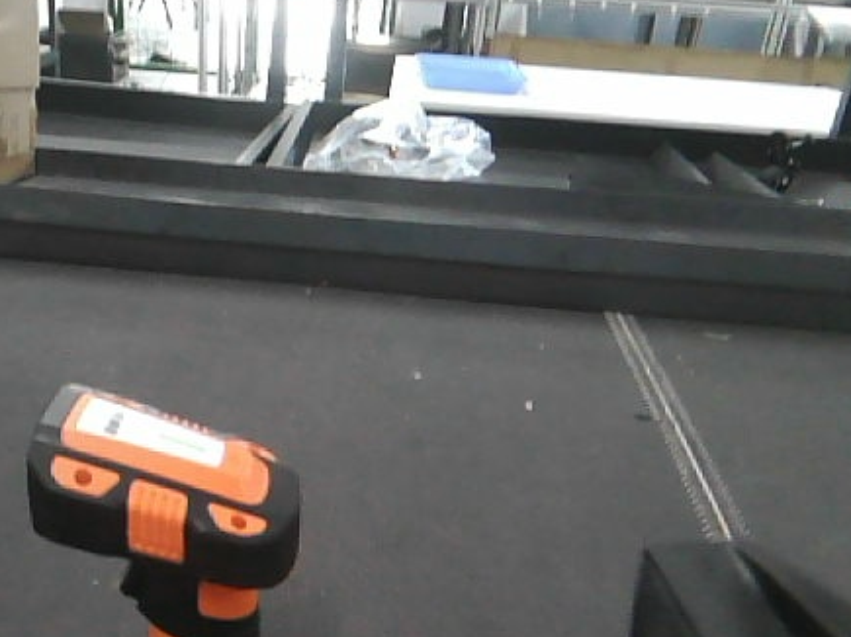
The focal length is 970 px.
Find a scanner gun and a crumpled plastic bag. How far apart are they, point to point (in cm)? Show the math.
Scanner gun: at (173, 587), depth ≈ 36.7 cm
Crumpled plastic bag: at (403, 135), depth ≈ 168.0 cm
Gap in the image plane ≈ 51.3 cm
Depth gap = 168.0 - 36.7 = 131.3 cm
Distance = √(gap in the image plane² + depth gap²) = √(51.3² + 131.3²) = 141.0 cm
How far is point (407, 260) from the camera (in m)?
0.954
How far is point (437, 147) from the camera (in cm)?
164.5
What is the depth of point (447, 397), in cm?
77.5
